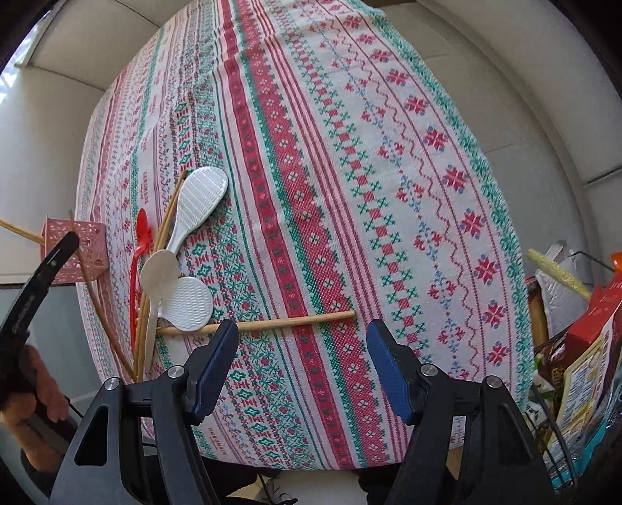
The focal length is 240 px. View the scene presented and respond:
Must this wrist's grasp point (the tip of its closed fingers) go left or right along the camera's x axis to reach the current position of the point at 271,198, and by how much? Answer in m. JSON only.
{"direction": "left", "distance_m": 0.023}

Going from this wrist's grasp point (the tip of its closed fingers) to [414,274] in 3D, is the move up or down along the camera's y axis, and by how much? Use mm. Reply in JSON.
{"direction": "up", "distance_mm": 29}

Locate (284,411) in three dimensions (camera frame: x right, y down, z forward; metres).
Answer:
(-0.015, 0.119, 0.162)

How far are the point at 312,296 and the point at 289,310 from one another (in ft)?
0.06

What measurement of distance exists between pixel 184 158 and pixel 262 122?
8.6cm

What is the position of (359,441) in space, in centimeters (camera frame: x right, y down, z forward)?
(4.2, 13.7, 14.1)

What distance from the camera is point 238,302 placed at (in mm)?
171

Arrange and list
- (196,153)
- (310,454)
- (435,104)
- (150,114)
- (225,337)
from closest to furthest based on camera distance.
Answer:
(225,337) < (435,104) < (310,454) < (196,153) < (150,114)

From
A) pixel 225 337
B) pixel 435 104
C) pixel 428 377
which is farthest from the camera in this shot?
pixel 435 104

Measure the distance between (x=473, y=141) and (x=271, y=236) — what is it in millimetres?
156

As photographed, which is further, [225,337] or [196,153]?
[196,153]

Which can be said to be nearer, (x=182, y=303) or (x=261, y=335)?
(x=261, y=335)

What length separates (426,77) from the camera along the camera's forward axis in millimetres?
119

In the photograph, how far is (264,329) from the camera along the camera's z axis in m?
0.17

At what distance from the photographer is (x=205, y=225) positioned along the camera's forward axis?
0.18 meters

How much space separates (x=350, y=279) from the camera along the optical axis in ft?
0.47

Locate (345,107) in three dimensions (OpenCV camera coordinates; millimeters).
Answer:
(29, -109, 140)

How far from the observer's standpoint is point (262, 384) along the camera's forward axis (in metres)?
0.17

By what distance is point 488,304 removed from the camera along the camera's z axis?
0.369 ft

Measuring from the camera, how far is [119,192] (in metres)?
0.24

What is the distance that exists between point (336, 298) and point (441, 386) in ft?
0.30

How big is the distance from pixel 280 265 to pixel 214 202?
70 mm

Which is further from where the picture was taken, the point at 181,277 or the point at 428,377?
the point at 181,277

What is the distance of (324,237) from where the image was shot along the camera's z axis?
15.0 centimetres

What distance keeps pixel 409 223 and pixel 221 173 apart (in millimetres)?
145

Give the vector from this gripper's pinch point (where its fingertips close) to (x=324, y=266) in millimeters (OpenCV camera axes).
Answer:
(12, -34, 20)

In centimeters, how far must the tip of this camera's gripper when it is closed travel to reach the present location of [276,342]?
4.5
